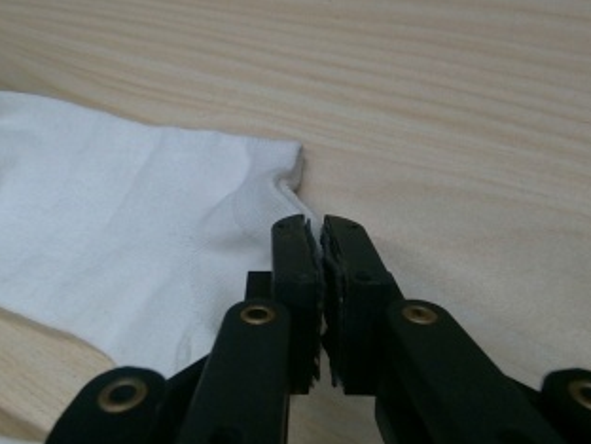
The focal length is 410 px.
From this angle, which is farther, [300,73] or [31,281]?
[300,73]

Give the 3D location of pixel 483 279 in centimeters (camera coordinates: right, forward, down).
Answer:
(5.3, 11.8, 1.6)

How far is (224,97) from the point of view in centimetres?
16.3

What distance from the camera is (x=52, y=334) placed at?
0.124m

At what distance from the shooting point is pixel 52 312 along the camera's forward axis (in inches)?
4.62

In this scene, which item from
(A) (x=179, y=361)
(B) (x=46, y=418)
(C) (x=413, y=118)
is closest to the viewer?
(A) (x=179, y=361)

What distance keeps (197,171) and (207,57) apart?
6.5 centimetres

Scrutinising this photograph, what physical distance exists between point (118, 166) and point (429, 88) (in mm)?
117

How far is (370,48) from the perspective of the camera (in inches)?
6.47

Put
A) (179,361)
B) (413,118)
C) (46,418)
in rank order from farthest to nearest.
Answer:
(413,118), (46,418), (179,361)

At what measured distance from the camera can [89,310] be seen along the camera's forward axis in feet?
0.361

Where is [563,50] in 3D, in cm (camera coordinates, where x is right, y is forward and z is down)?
(9.6, 15.2, -6.2)

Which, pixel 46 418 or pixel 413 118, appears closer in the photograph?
pixel 46 418

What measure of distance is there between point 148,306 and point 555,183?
0.125 meters

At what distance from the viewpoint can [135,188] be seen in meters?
0.139

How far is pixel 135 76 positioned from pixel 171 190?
0.238 feet

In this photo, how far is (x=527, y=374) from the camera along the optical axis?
10.6 cm

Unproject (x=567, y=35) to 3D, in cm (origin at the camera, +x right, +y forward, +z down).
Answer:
(9.9, 15.4, -6.8)

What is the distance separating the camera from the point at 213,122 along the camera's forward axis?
0.518 ft

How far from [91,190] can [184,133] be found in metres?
0.039

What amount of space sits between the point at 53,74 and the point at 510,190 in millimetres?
194

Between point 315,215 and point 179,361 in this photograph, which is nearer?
point 179,361

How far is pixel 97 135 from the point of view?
0.160 metres
